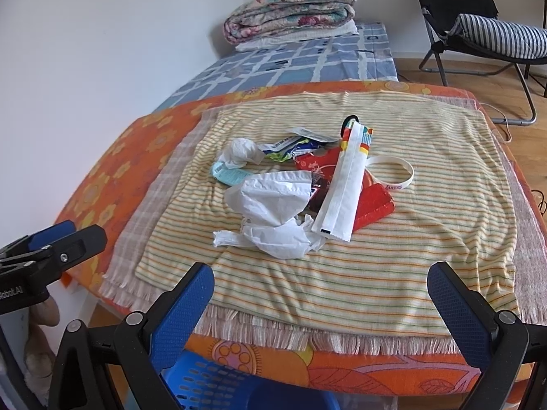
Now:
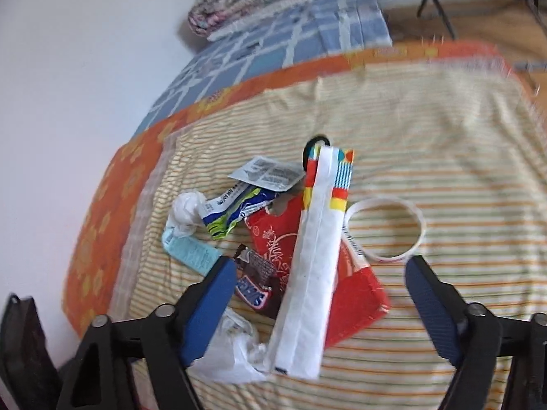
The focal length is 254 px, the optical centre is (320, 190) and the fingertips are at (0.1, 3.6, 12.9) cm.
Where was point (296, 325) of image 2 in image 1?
[338, 204]
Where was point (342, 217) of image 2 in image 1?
[365, 158]
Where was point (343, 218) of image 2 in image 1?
[366, 159]
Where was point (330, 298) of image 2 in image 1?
[359, 194]
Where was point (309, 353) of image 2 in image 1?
[345, 222]
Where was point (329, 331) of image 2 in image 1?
[357, 214]
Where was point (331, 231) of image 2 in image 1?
[360, 161]
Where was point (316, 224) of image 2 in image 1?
[351, 157]
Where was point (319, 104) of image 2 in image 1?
[346, 107]
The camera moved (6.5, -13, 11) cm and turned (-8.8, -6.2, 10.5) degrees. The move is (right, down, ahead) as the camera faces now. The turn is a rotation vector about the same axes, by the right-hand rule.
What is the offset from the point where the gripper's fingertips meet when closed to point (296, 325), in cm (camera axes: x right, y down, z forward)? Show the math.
In image 1: (338, 204)
Lens distortion: too large to triangulate
Depth ≈ 16.3 cm
Right of the camera ≈ -1.7 cm
Down from the camera ≈ 9.7 cm
Offset = (right, down, depth) - fingertips = (-1.7, 9.7, 16.3) - (0.1, 3.6, 12.9) = (-1.8, 6.1, 3.4) cm
Between the fingers? no
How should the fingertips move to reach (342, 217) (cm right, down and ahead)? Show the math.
In image 1: (365, 158)
Lens distortion: small
Corrected for the turn = (365, 158) rotated by (8.8, 6.2, -10.5) degrees = (385, 105)
Parallax in y = 105 - 217 = -112 px
Pixels from centre = 105 - 190 = -85 px
Depth = (focal length × move down - pixels from centre × move ahead) / parallax = (254 × (-13) - (-85) × 11) / (-112) = (-3302 - (-935)) / (-112) = -2367 / (-112) = 21.1 cm
Right of the camera = (x - centre x) × depth / focal length = (342 - 320) × 21.1 / 254 = 1.8 cm
Down from the camera = (y - centre y) × depth / focal length = (217 - 190) × 21.1 / 254 = 2.2 cm
Offset = (right, down, depth) - fingertips = (1.8, 2.2, 21.1) - (0.1, 3.6, 12.9) = (1.7, -1.4, 8.2) cm
Between the fingers? no
